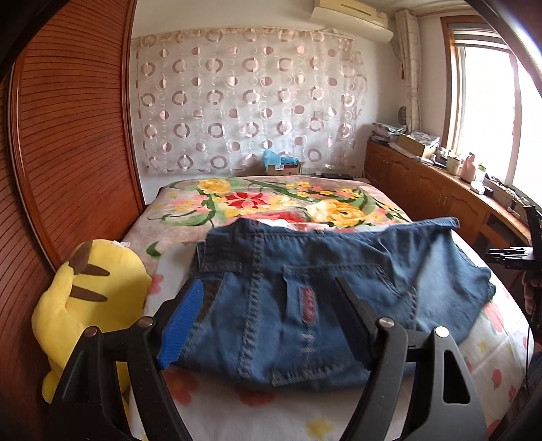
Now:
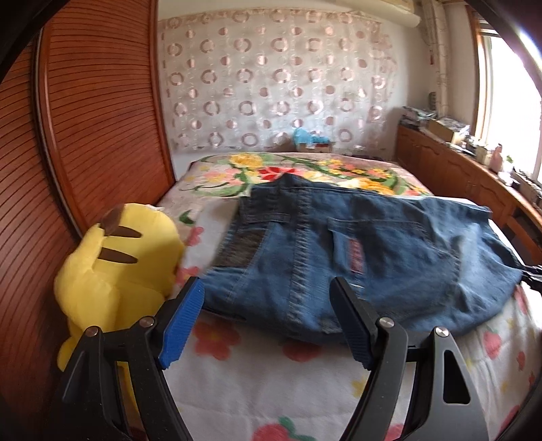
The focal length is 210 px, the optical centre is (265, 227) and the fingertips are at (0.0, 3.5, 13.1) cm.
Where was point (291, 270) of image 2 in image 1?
[242, 325]
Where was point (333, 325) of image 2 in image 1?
[281, 377]
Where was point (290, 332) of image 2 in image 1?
[241, 385]
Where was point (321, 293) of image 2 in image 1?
[272, 347]
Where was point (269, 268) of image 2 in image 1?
[222, 323]
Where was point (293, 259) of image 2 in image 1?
[244, 312]
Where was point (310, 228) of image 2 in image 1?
[263, 278]
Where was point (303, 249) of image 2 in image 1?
[254, 302]
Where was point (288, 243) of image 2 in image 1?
[241, 295]
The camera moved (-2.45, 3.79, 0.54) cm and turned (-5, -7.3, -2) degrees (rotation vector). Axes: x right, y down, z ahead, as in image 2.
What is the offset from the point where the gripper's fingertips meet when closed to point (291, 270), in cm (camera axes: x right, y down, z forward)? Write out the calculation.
Match in image 1: (242, 325)
Lens distortion: too large to triangulate
Depth by eye ≈ 19.0 cm
Right of the camera = (x - centre x) * depth / focal length = (291 - 265) * 19.0 / 210 = 2.4 cm
Down from the camera = (y - centre y) * depth / focal length = (270 - 227) * 19.0 / 210 = 3.9 cm
From the fingertips = (right, down, depth) - fingertips = (2.4, 3.9, 19.0) - (0.0, 3.5, 13.1) = (2.4, 0.4, 5.9) cm
Between the fingers? no
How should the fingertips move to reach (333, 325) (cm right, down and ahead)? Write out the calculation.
Match in image 1: (281, 377)
Lens distortion: too large to triangulate
Depth by eye ≈ 13.6 cm
Right of the camera ≈ 5.0 cm
Down from the camera ≈ 7.2 cm
From the fingertips = (right, down, depth) - fingertips = (5.0, 7.2, 13.6) - (0.0, 3.5, 13.1) = (5.0, 3.7, 0.5) cm
Between the fingers? no
